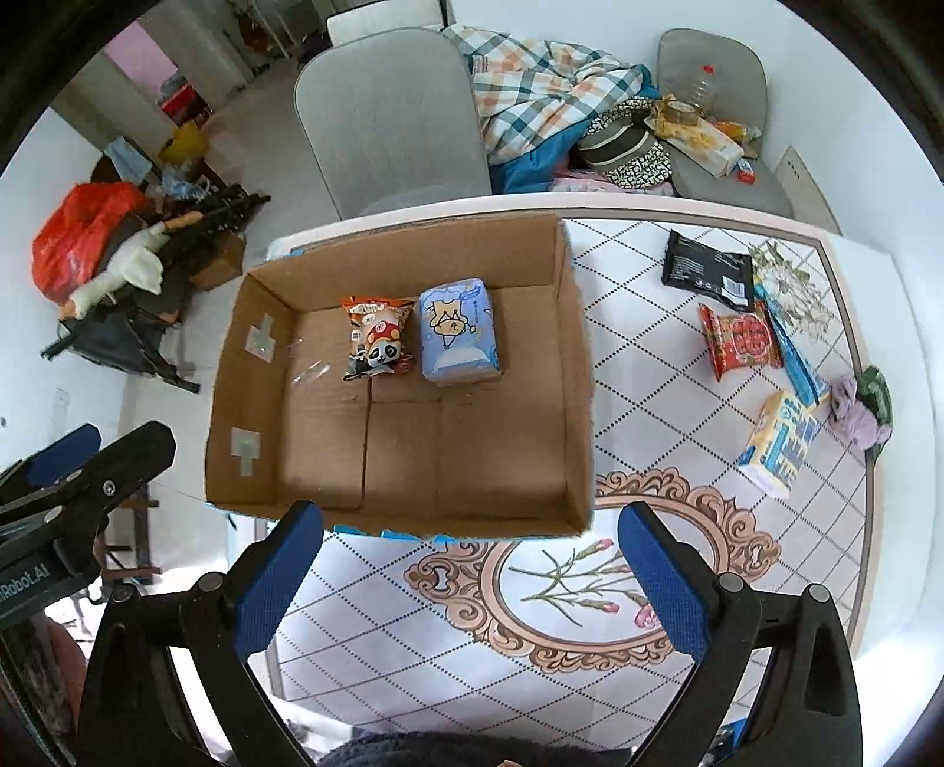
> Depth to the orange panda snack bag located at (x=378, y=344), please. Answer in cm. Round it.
34 cm, roughly.
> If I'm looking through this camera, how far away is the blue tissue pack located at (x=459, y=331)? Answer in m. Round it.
Approximately 0.34 m.
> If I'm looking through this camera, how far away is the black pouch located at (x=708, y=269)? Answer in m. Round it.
About 0.33 m from the camera.
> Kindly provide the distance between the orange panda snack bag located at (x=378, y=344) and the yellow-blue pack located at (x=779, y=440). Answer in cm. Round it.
approx 41 cm
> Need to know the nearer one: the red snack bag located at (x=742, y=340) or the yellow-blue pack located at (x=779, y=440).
The yellow-blue pack is closest.
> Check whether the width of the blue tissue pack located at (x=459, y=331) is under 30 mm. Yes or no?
no
